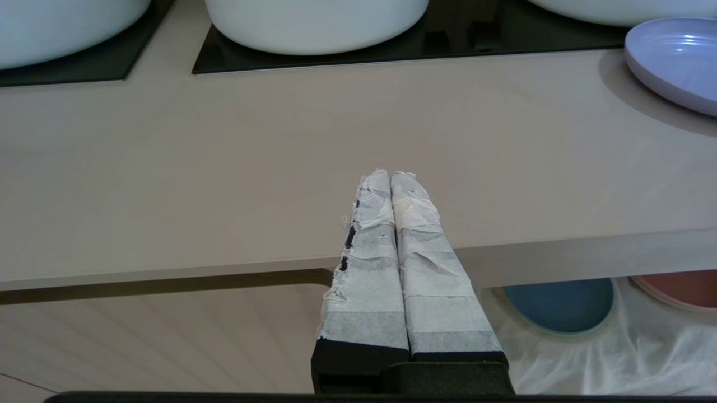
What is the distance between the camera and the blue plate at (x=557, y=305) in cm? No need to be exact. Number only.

66

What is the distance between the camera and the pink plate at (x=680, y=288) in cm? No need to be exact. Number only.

65

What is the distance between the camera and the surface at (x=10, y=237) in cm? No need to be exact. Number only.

29

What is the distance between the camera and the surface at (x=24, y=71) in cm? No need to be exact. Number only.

44

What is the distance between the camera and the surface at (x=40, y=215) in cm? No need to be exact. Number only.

30

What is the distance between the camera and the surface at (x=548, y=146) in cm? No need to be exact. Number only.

34

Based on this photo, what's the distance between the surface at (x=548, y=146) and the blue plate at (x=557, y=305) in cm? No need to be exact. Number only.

44

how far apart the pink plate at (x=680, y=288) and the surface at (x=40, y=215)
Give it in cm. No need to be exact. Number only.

93

